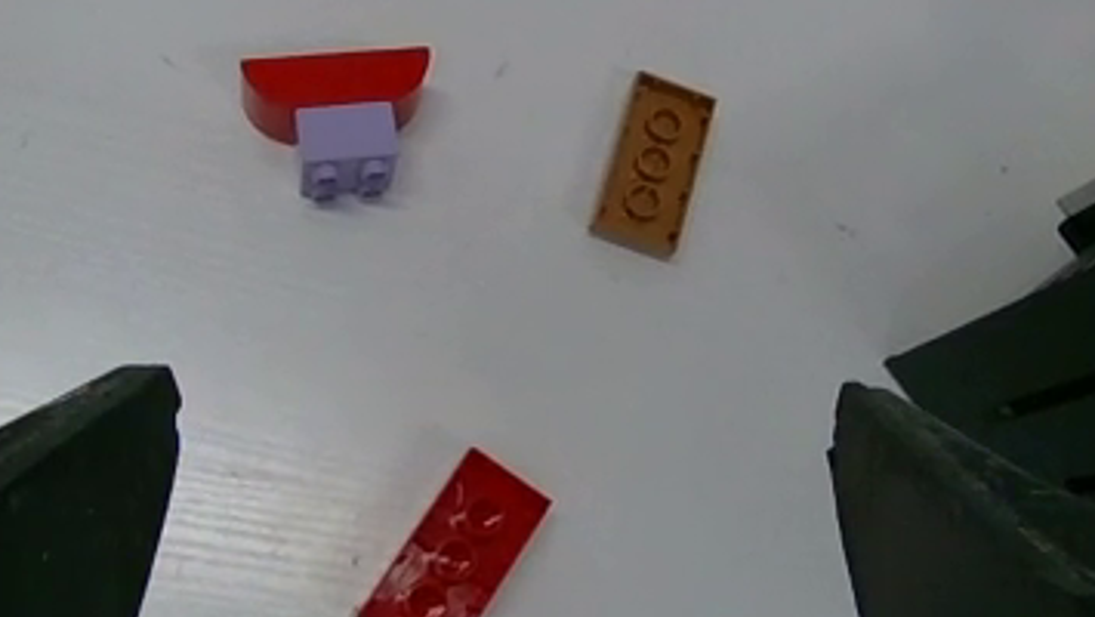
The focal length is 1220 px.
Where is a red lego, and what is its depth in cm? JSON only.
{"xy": [445, 578], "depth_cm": 37.3}
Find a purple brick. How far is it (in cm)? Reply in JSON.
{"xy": [350, 140], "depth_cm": 39.4}
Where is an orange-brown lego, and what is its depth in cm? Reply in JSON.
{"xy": [664, 124], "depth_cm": 44.5}
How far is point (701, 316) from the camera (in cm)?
43.6
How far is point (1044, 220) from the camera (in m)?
0.48
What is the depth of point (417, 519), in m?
0.40
